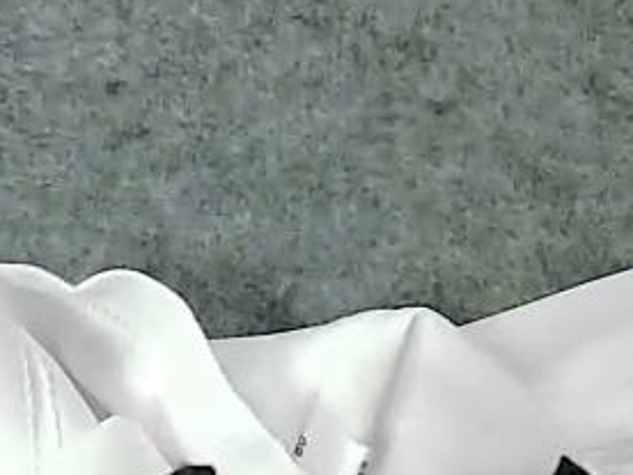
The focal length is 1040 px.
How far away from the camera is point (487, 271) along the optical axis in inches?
9.66

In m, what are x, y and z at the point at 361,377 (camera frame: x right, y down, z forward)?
(0.009, 0.029, 0.212)

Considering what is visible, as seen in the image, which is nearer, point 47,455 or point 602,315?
point 47,455

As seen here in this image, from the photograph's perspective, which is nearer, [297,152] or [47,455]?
[47,455]

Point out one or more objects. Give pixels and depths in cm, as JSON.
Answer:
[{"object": "small tag", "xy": [349, 469], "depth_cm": 20.5}]

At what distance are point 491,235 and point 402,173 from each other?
2.6 centimetres

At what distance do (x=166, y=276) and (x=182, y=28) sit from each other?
6.4 cm

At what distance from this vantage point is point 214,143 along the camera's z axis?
253 mm

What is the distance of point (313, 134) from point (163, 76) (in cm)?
3.9

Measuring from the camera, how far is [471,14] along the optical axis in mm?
267

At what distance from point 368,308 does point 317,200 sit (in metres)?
0.029

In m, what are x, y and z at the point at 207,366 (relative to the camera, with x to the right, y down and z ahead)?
(-0.020, 0.024, 0.190)

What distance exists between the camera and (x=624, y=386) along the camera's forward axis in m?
0.230

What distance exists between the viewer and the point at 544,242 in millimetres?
248

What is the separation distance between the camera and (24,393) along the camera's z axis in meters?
0.186

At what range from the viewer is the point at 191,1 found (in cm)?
26.5

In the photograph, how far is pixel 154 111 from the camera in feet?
0.836
